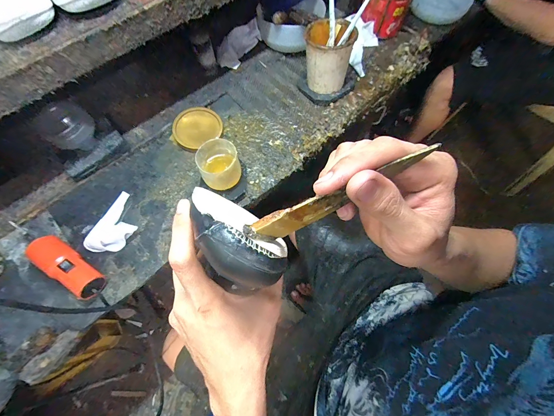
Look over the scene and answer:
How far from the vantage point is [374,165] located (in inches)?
6.19

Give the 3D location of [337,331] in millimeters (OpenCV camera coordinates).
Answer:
(109, 222, 470)

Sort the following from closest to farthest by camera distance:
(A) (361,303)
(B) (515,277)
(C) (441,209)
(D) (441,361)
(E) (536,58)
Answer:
(C) (441,209), (D) (441,361), (B) (515,277), (A) (361,303), (E) (536,58)

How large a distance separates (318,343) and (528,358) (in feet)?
1.05

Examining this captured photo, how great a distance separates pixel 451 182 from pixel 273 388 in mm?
444

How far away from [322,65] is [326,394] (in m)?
0.56

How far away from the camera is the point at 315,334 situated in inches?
18.68

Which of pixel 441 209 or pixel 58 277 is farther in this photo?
pixel 58 277

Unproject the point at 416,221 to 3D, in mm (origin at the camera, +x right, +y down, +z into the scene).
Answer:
(89, 8, 167)

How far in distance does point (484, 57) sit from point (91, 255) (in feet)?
3.63

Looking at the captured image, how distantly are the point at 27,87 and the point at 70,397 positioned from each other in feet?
3.17

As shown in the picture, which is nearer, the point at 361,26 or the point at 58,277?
the point at 58,277

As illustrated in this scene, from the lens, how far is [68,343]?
39.6cm

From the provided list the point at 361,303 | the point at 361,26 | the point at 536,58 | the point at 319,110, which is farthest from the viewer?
the point at 536,58

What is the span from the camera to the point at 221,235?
16.5 cm

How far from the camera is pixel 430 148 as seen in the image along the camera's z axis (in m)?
0.16

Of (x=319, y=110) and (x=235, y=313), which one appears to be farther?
(x=319, y=110)

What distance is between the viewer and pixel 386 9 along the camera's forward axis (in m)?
0.59

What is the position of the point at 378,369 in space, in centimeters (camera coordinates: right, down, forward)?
(13.2, 20.9, 33.9)

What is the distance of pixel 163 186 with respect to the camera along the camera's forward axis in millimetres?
482

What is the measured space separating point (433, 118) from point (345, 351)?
86.9 cm

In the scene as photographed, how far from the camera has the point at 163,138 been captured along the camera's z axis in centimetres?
51.9

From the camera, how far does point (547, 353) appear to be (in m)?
0.18
